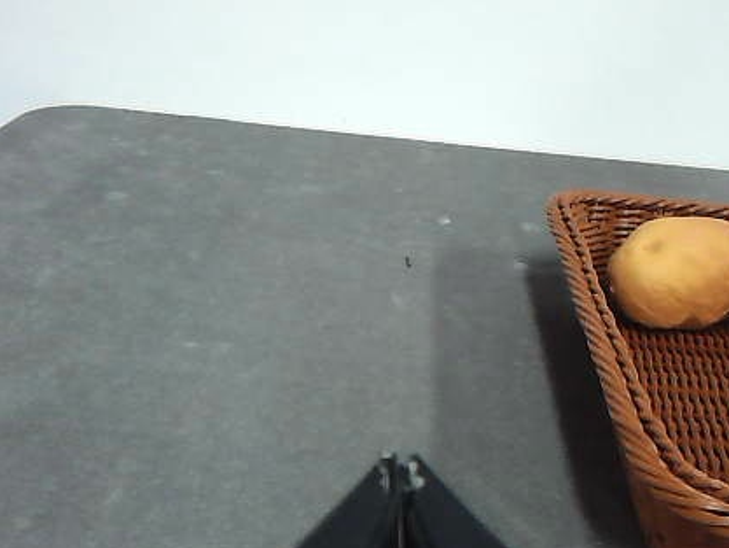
- Between point (250, 256) and point (86, 144), how much farther out is the latter (centimetres)? Roughly is fine. Leave out the unit.
= 16
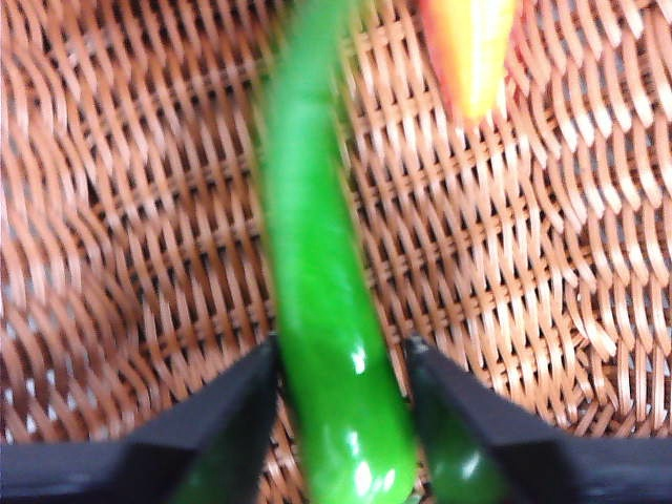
- Between point (160, 474) and the pepper at pixel (320, 316), how much farther out is the latter (centimetres)? Roughly is fine. Leave out the unit.
= 4
